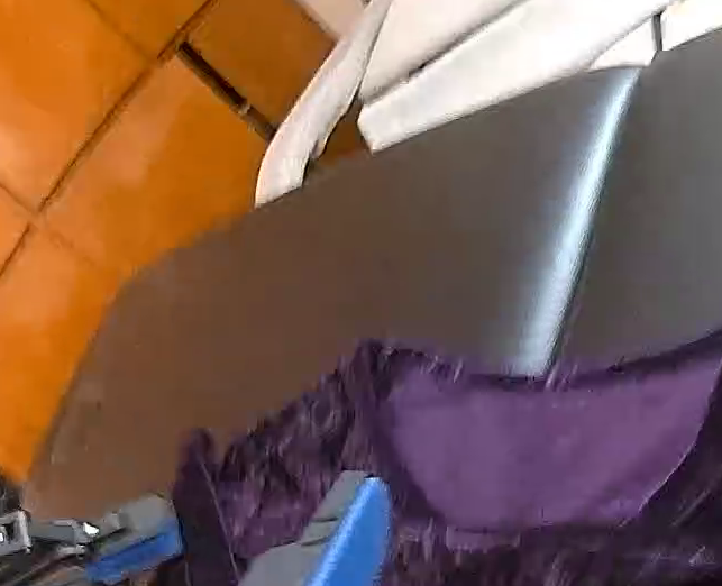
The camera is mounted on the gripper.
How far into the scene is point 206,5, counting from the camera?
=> Its depth is about 49.9 inches.
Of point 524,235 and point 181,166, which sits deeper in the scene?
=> Point 181,166 is deeper.
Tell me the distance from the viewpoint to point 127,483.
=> Looks like 21.1 inches.
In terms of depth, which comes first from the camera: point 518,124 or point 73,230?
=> Point 518,124.
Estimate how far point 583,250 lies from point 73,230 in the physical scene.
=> 38.6 inches or so.
